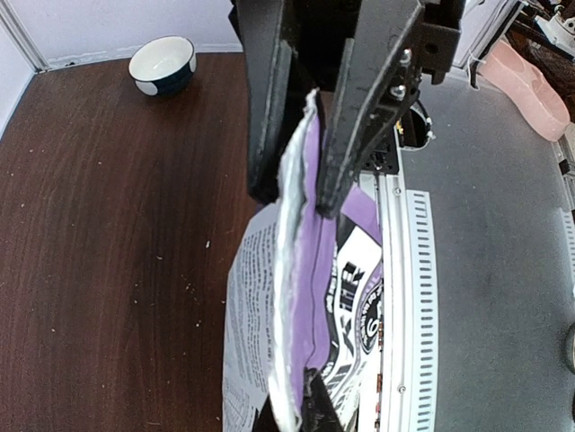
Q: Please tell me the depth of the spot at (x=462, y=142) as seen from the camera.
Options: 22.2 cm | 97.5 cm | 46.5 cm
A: 46.5 cm
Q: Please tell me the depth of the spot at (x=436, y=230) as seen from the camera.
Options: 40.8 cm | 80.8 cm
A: 40.8 cm
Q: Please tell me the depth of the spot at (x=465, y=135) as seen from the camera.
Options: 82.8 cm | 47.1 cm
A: 47.1 cm
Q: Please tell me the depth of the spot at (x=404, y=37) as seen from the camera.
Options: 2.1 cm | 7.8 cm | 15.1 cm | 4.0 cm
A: 7.8 cm
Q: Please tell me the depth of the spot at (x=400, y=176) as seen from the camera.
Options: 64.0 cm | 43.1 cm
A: 43.1 cm
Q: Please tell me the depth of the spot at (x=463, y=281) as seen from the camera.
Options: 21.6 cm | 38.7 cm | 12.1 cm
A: 38.7 cm
